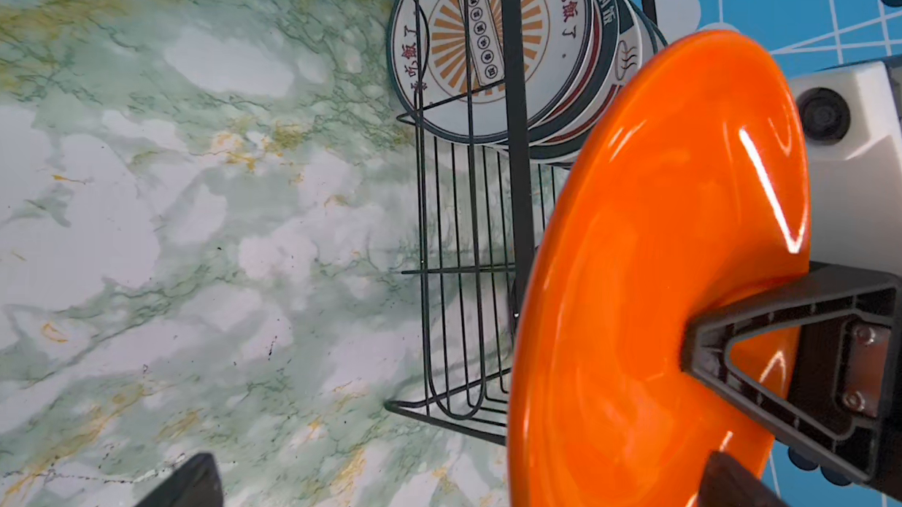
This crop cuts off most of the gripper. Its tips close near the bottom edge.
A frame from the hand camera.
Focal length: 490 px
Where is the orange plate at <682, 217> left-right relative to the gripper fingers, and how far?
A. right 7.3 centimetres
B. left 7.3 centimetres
A
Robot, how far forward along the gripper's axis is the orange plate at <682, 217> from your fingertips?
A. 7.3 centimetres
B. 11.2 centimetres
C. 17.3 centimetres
A
